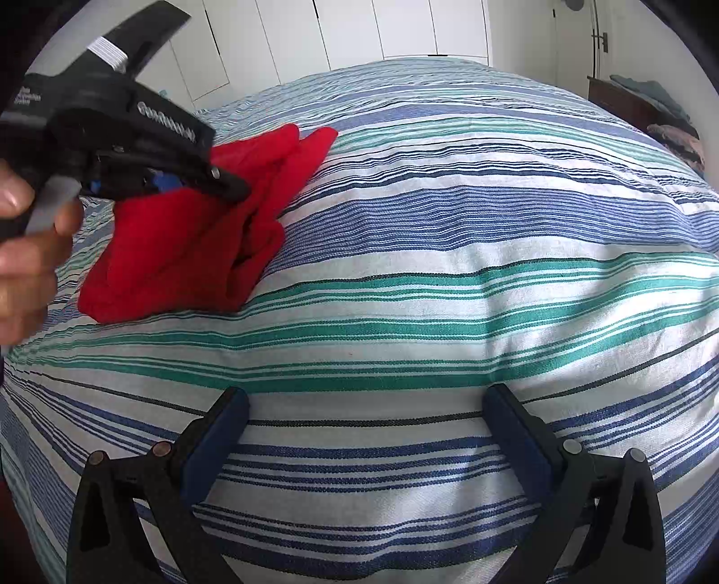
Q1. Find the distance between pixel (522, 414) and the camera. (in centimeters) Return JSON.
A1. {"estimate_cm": 6.9}

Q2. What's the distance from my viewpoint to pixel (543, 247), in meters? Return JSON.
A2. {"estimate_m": 0.115}

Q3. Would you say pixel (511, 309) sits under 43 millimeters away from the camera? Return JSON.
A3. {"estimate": false}

